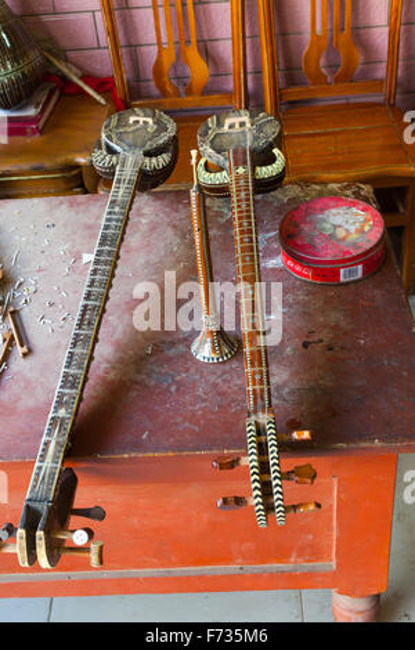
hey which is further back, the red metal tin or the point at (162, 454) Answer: The red metal tin
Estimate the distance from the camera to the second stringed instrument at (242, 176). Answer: Around 6.3ft
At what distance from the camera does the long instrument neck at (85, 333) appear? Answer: Around 5.8ft
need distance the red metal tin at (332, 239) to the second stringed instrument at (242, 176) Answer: Around 0.7ft
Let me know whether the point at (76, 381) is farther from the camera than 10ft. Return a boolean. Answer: False
